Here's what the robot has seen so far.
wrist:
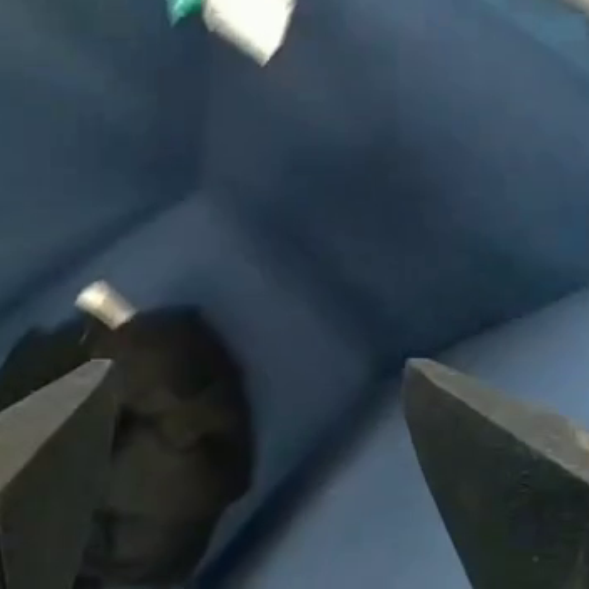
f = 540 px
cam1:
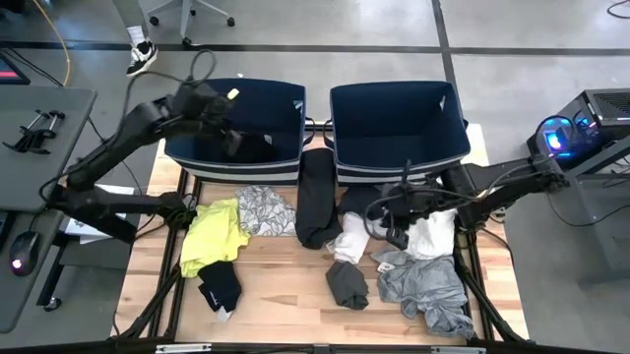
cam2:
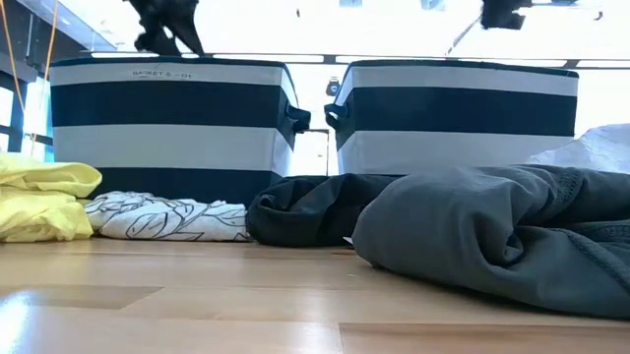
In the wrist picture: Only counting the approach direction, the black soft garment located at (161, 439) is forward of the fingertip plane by 0.155 m.
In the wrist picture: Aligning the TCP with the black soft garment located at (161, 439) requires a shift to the left.
